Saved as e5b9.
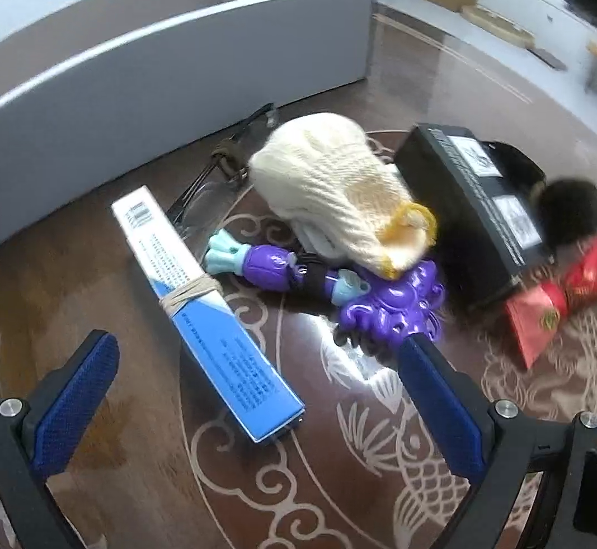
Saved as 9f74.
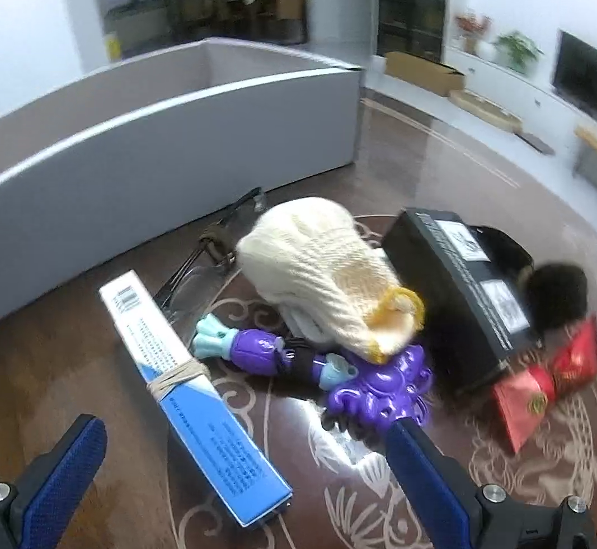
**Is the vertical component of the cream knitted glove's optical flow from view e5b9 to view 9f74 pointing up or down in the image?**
Down

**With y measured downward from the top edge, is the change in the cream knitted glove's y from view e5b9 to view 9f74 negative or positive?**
Positive

